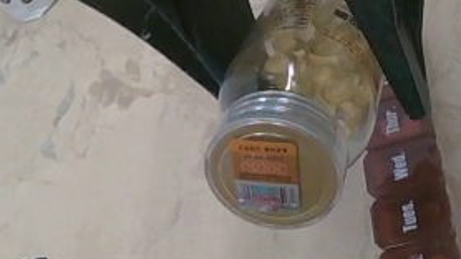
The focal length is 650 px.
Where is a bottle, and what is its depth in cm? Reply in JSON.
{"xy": [299, 93], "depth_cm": 18.3}
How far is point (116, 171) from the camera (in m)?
0.478
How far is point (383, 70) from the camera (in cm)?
21.2
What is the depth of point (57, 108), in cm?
54.7
